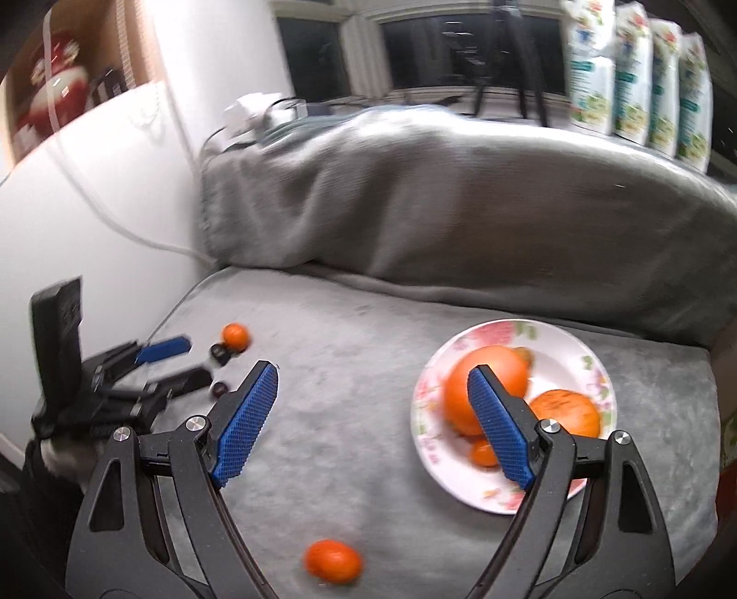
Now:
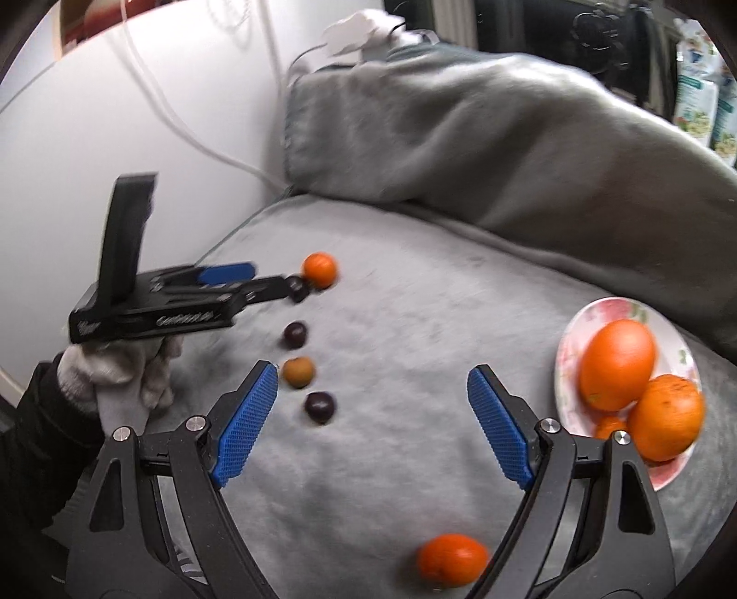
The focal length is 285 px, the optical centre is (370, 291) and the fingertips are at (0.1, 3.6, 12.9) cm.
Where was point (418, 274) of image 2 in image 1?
[312, 330]
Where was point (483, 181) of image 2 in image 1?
[359, 237]
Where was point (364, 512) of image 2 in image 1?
[271, 522]
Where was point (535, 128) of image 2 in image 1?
[388, 180]
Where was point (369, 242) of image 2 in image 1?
[275, 306]
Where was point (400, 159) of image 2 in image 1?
[289, 229]
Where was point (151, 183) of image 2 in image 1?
[78, 287]
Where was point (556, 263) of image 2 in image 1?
[441, 297]
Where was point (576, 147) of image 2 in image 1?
[427, 188]
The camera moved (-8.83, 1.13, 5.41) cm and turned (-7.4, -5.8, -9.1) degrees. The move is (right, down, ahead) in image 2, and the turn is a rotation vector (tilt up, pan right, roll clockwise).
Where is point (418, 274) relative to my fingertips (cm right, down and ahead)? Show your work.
Match in image 1: (312, 330)
Lens distortion: small
With the camera's turn undone = (312, 330) rotated by (7.4, 5.8, 9.1) degrees = (339, 286)
Parallax in x = 339 - 418 = -79 px
Pixels from centre = 339 - 370 = -31 px
Depth = (focal length · move right - pixels from centre · move ahead) / parallax = (285 · (-8.83) - (-31) · 5.41) / (-79) = (-2516.55 - (-167.71)) / (-79) = -2348.84 / (-79) = 29.7 cm
Right of the camera = (x - centre x) · depth / focal length = (418 - 370) · 29.7 / 285 = 5.0 cm
Down from the camera = (y - centre y) · depth / focal length = (274 - 291) · 29.7 / 285 = -1.8 cm
From the fingertips = (right, down, depth) - fingertips = (5.0, -1.8, 29.7) - (0.1, 3.6, 12.9) = (4.9, -5.4, 16.8) cm
If I closed now, would that point be between the fingertips? no
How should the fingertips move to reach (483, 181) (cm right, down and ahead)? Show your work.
Match in image 1: (359, 237)
Lens distortion: too large to triangulate
Depth by eye ≈ 27.5 cm
Right of the camera ≈ 12.2 cm
Down from the camera ≈ -11.8 cm
From the fingertips = (right, down, depth) - fingertips = (12.2, -11.8, 27.5) - (0.1, 3.6, 12.9) = (12.1, -15.4, 14.6) cm
If I closed now, would that point be between the fingertips? no
